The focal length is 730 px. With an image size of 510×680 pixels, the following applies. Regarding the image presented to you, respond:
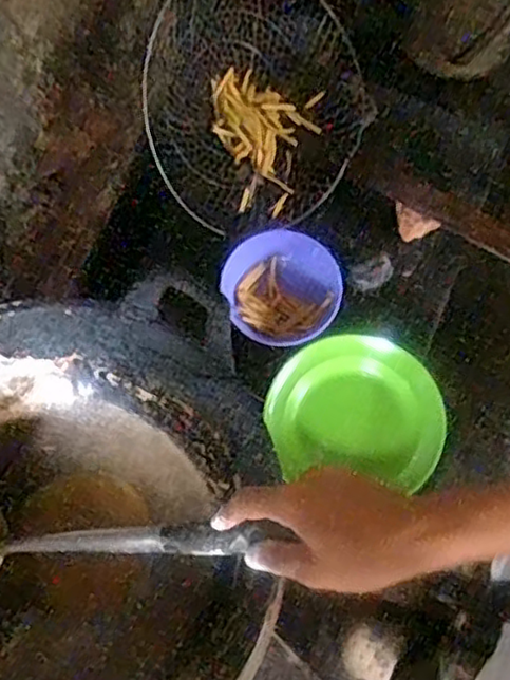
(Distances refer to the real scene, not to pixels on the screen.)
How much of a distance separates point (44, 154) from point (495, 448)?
39.94 inches

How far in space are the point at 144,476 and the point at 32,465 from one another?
117mm

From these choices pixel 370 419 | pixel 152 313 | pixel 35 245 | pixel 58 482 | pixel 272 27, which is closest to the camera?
pixel 152 313

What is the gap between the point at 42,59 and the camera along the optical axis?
3.965 ft

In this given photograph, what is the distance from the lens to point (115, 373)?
2.462 feet

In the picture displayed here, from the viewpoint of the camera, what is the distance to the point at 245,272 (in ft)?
3.30

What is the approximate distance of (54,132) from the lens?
1304mm

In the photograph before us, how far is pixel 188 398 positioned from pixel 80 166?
810 mm

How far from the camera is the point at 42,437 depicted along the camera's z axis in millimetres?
775

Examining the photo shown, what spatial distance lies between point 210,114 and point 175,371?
1.491ft

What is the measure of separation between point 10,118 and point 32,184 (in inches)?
5.08

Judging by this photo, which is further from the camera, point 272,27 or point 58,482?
point 272,27

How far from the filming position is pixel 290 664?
2.552 feet

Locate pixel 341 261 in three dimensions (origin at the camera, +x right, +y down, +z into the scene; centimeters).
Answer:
(11.5, -10.3, 97.8)

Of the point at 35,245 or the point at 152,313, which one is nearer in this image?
the point at 152,313

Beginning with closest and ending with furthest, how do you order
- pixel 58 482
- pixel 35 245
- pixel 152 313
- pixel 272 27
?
pixel 152 313
pixel 58 482
pixel 272 27
pixel 35 245

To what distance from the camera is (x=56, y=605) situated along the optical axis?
72.4 cm

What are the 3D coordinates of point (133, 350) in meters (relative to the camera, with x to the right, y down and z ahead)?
(-0.117, 0.011, 0.722)

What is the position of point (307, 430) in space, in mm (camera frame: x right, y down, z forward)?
(68, 116, 925)

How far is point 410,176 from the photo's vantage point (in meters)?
1.05

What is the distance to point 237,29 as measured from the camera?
40.15 inches

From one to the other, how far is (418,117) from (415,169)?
85 mm
